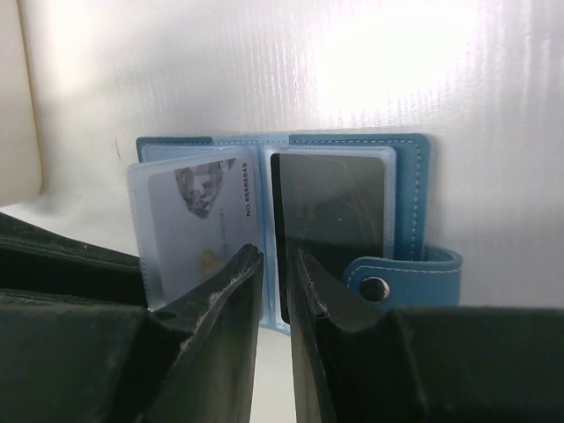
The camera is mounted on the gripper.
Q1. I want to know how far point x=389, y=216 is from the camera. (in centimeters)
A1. around 12.6 cm

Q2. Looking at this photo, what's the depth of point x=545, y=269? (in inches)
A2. around 4.6 in

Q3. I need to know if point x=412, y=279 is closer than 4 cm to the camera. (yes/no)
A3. no

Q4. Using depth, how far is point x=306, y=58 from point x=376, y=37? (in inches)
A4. around 1.1 in

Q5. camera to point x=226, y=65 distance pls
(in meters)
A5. around 0.162 m

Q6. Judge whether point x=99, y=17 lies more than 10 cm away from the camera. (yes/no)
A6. yes

